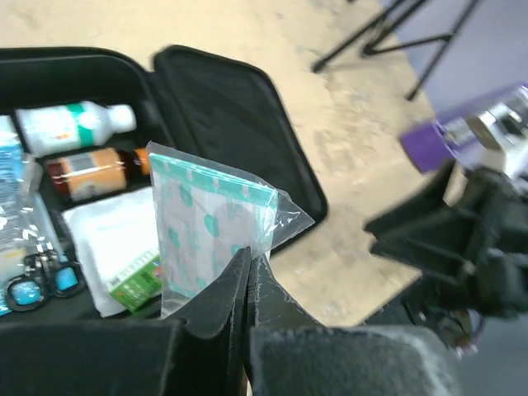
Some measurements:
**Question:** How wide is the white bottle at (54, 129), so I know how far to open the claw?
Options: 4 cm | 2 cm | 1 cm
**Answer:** 4 cm

